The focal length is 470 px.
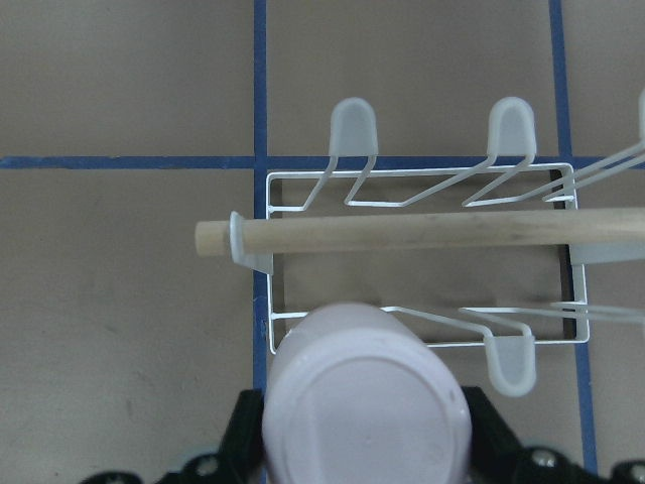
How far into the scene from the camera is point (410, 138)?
0.358m

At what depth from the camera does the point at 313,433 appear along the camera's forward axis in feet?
0.428

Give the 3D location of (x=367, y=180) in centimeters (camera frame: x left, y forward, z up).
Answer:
(-3.2, 35.4, 4.6)

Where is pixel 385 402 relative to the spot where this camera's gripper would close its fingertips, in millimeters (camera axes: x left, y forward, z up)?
(-5, -28, 12)

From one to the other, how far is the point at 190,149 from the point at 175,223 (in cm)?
5.7

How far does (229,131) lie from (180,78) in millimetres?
57

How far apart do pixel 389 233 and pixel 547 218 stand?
59mm

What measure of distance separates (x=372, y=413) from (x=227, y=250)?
8.0 cm

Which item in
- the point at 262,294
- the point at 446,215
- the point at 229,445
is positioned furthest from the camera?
the point at 262,294

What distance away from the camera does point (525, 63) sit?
1.203ft

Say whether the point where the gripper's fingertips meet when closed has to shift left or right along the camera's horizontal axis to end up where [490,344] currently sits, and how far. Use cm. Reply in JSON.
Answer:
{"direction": "right", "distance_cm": 5.6}

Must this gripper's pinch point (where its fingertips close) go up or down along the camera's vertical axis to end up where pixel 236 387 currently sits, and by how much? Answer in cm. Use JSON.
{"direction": "down", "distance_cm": 4.7}

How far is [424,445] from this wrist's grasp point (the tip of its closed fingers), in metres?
0.033

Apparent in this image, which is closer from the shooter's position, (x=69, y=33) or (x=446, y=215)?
(x=446, y=215)

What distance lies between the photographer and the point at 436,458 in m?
0.131

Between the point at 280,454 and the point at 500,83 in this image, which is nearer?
the point at 280,454

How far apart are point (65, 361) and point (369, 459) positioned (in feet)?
0.949

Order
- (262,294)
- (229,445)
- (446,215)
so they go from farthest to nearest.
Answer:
1. (262,294)
2. (446,215)
3. (229,445)

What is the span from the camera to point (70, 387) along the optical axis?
33.6cm

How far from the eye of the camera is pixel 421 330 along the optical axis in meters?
0.343

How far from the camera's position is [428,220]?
0.176 metres

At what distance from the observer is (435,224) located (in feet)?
0.576

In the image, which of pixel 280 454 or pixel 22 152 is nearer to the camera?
pixel 280 454

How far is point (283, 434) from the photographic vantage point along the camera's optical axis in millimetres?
130

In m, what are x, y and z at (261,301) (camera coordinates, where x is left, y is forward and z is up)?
(0.046, 0.344, -0.044)

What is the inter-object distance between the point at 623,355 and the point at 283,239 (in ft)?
0.990

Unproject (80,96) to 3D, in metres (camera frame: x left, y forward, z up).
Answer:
(0.188, 0.359, 0.112)
